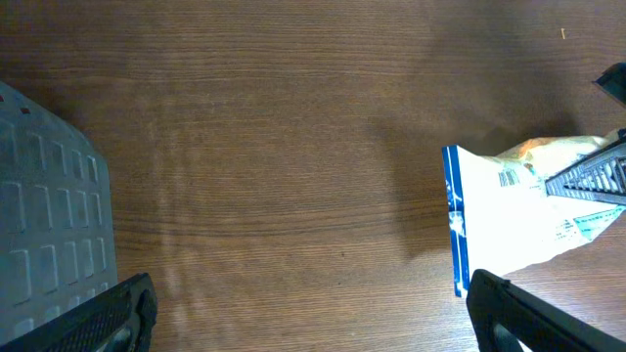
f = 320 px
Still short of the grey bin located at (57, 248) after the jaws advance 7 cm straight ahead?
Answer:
yes
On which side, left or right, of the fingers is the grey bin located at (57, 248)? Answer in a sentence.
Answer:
To bring the tool in line with the grey bin located at (57, 248), nudge it left.
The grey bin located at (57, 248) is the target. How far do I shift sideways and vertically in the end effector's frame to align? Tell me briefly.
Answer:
It's 17.4 cm left and 6.6 cm down.
